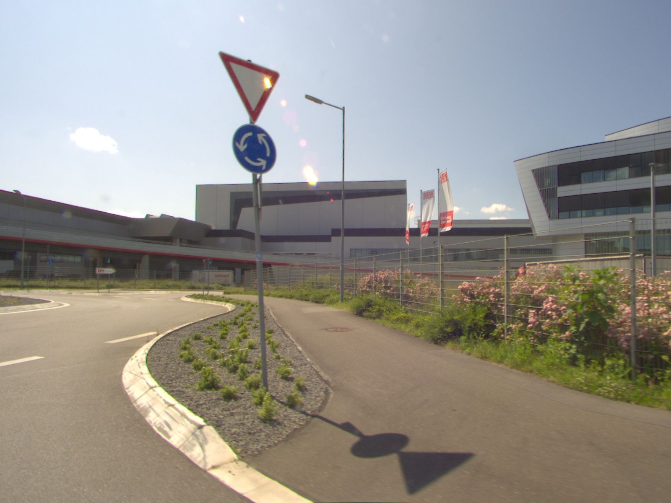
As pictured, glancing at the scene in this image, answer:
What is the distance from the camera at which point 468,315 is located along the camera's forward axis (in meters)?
8.06

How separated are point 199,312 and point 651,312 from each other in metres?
14.6

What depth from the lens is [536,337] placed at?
6.79m

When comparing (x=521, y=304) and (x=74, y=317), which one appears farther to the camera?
(x=74, y=317)

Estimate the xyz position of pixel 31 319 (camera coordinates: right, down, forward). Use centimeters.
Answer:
(-866, 187, 1226)

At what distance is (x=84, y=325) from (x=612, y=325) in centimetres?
1194

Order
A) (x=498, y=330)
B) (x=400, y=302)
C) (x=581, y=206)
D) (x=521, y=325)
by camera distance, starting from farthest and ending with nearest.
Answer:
(x=581, y=206), (x=400, y=302), (x=498, y=330), (x=521, y=325)

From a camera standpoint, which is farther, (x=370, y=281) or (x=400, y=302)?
(x=370, y=281)

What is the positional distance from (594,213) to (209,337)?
2076 inches

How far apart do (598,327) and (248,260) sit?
2400 inches

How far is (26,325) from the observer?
36.2 feet

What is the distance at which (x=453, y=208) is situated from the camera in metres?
27.8

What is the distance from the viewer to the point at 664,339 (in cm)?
488

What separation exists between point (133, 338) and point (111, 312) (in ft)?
22.2

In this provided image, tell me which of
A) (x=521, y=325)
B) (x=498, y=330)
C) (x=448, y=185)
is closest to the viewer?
(x=521, y=325)

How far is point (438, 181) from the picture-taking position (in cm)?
2914

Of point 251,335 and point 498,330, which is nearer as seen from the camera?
point 498,330

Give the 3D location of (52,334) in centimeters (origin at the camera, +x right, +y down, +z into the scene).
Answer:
(-634, 181, 963)

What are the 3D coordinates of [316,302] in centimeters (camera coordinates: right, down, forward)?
(-93, 249, 2101)

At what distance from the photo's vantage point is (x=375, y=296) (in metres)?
13.0

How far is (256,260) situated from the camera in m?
64.1

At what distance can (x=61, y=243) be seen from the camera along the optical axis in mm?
52962

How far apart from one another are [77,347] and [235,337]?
3.00m
